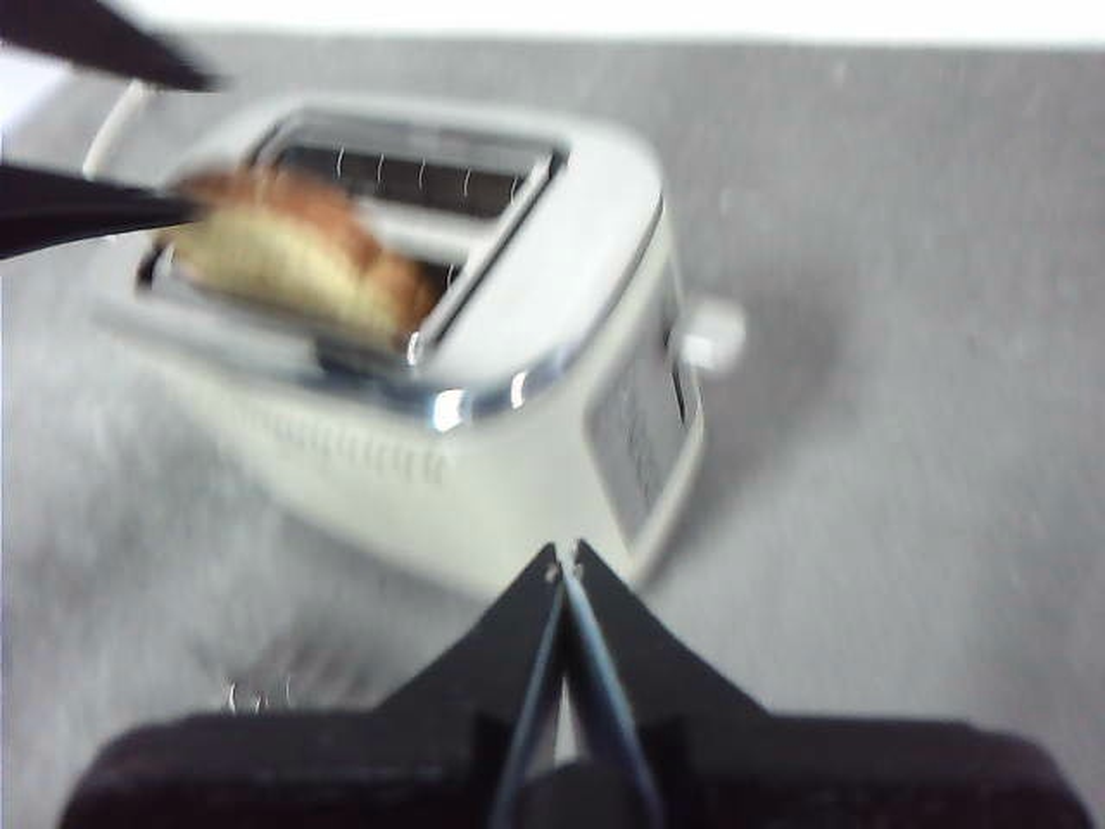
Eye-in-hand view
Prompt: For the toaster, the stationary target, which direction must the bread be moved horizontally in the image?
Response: right

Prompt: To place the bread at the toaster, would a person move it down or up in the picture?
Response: down

